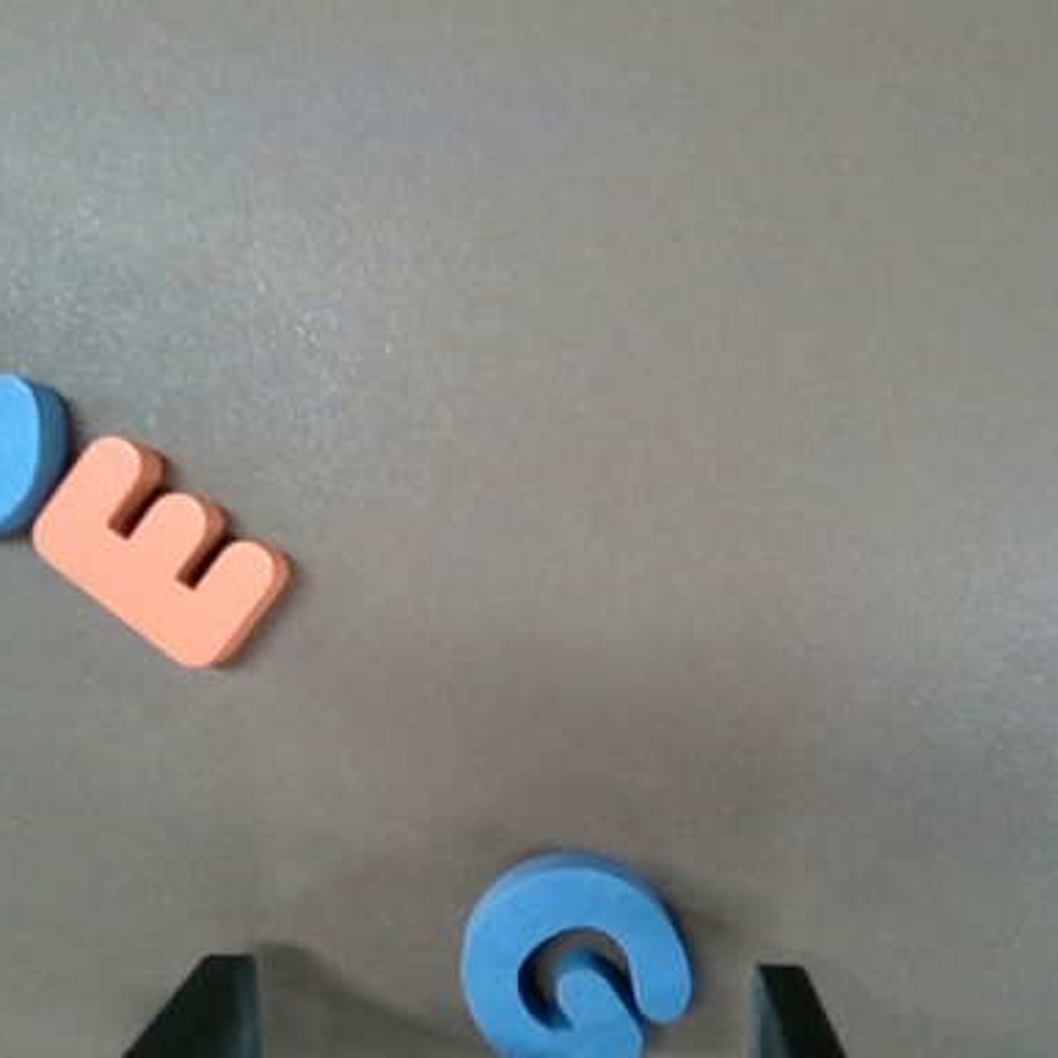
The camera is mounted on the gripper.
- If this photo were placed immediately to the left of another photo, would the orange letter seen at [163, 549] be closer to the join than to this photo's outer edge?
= no
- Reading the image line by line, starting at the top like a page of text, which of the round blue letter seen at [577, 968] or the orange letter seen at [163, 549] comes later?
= the round blue letter
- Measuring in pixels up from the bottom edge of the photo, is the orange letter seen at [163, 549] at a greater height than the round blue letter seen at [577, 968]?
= yes
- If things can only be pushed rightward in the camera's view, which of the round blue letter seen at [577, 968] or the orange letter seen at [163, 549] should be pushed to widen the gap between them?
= the round blue letter
